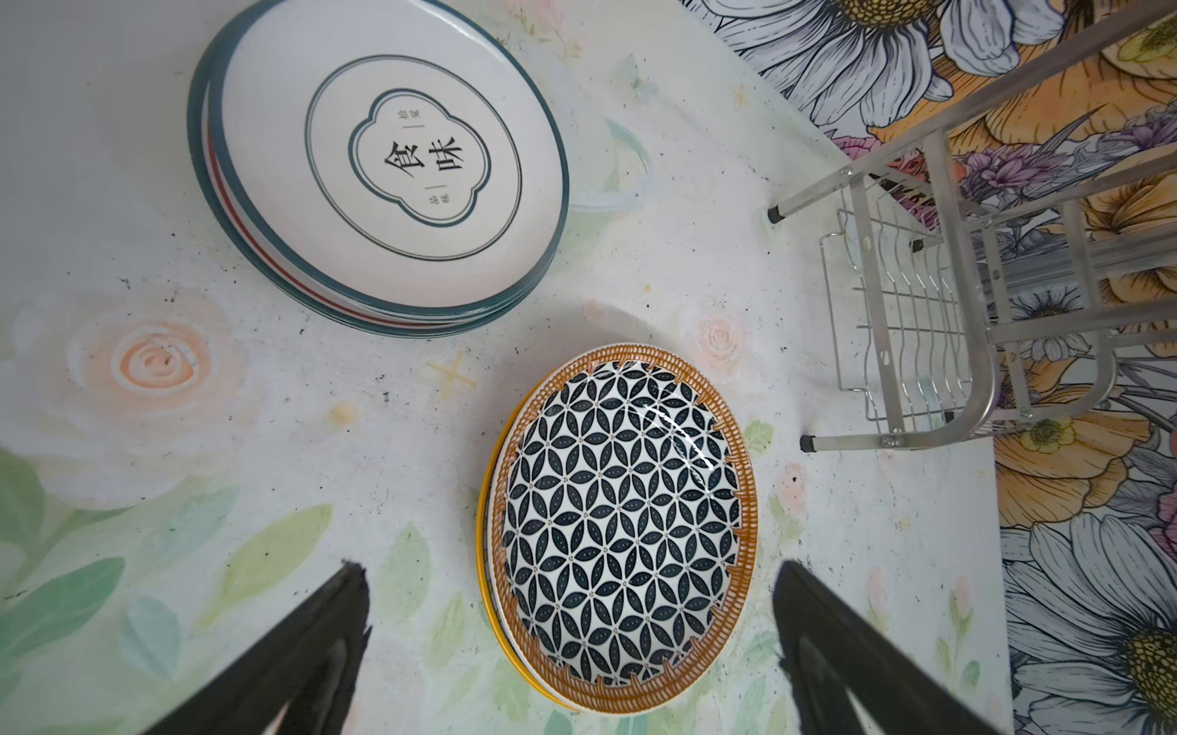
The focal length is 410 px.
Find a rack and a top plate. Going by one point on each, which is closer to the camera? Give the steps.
Rack: pixel (941, 386), depth ≈ 57.1 cm
Top plate: pixel (390, 151), depth ≈ 23.1 cm
Depths: 23.1 < 57.1
Closer: top plate
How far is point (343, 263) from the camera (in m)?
0.206
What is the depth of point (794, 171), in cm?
48.5
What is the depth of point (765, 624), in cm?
35.6
